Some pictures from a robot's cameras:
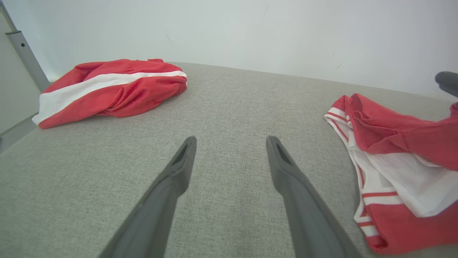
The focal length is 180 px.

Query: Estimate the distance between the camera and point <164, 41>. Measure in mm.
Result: Point <164, 41> lies at roughly 605 mm from the camera.
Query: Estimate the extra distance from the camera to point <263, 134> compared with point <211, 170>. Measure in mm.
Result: Along the optical axis, point <263, 134> is offset behind point <211, 170> by 41 mm.
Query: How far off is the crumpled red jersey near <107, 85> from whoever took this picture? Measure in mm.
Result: The crumpled red jersey near <107, 85> has a depth from the camera of 247 mm.
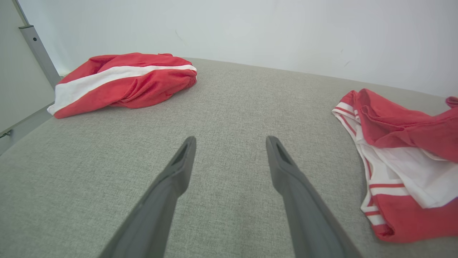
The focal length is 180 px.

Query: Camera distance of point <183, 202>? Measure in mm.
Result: The distance between the lens and point <183, 202> is 169 mm.
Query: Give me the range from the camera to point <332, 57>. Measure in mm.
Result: In this image, the depth of point <332, 57> is roughly 560 mm.
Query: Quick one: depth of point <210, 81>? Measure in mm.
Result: The distance from the camera to point <210, 81> comes out to 339 mm.
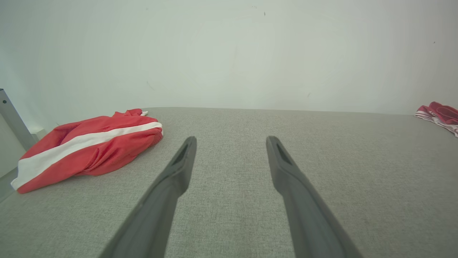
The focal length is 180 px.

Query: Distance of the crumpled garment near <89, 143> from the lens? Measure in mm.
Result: Measured from the camera, the crumpled garment near <89, 143> is 264 mm away.
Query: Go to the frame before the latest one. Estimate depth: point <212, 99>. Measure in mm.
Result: Measured from the camera, point <212, 99> is 286 mm away.
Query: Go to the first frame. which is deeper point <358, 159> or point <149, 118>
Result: Depth comparison of point <358, 159> and point <149, 118>: the farther is point <149, 118>.
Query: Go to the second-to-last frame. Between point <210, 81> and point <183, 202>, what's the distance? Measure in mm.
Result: The vector from point <210, 81> to point <183, 202> has a length of 245 mm.
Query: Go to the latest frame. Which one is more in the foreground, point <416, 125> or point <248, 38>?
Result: Between point <416, 125> and point <248, 38>, the one closer to the camera is point <416, 125>.
